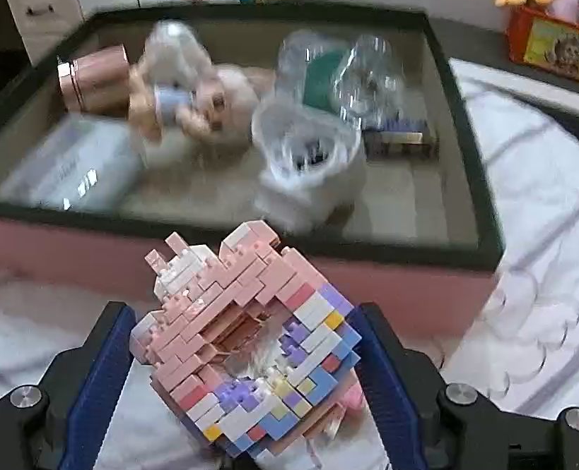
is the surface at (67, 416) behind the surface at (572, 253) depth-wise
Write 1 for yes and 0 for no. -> 0
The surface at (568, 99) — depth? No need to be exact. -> Approximately 878mm.
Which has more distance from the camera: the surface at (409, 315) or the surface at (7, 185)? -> The surface at (7, 185).
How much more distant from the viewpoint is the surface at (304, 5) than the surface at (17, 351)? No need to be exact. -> Approximately 126mm.
